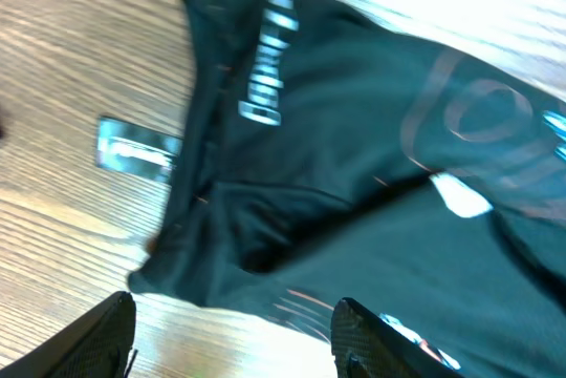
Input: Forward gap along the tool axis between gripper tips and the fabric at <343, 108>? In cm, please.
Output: 8.4 centimetres
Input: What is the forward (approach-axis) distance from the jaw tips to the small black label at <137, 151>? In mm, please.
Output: 110 millimetres
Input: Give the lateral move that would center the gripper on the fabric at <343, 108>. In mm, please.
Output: Right 49 millimetres
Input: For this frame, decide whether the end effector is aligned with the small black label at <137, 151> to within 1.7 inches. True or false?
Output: False
